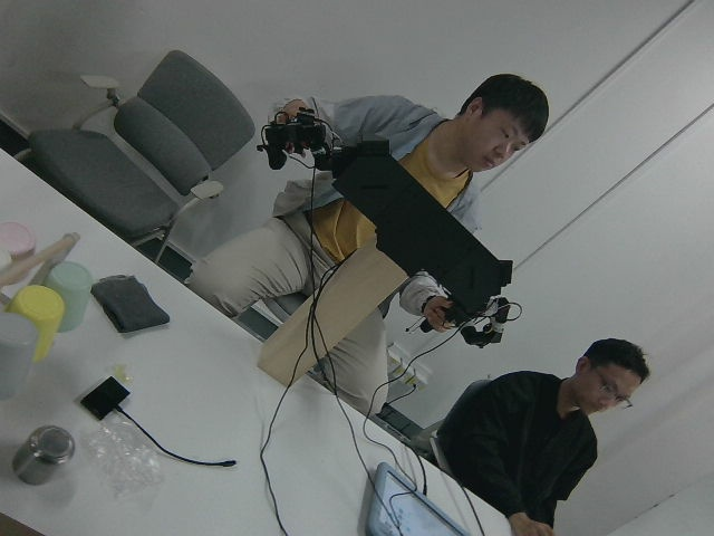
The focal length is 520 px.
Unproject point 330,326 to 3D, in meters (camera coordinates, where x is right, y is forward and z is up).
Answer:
(-0.052, 0.999, -0.107)

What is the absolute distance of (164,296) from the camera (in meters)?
0.998

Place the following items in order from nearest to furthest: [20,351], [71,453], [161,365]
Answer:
[20,351] < [71,453] < [161,365]

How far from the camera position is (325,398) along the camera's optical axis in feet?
3.533

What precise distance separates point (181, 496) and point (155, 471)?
0.159ft

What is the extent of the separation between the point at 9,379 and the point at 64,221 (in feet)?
1.678

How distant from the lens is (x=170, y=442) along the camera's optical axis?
29.82 inches

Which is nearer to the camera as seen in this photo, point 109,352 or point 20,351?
point 20,351

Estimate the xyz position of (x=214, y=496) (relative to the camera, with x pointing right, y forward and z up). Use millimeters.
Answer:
(-204, 741, -322)

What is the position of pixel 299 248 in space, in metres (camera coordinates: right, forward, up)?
(-0.161, 1.442, 0.063)

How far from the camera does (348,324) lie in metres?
0.996

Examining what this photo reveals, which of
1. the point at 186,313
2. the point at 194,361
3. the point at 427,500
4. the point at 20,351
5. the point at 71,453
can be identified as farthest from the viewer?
the point at 427,500

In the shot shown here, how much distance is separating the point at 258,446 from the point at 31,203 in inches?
23.93

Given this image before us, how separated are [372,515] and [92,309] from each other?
1.999 ft

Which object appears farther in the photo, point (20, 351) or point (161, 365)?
point (161, 365)

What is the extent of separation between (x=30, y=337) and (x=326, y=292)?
52.7 cm

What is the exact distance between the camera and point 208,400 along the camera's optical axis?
87.2 cm

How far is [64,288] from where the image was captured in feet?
2.107

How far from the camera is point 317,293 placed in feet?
3.297

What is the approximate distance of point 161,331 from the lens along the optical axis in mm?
921

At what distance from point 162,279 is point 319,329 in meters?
0.329

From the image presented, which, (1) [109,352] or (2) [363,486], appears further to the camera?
(2) [363,486]

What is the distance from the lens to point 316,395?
1.066 m
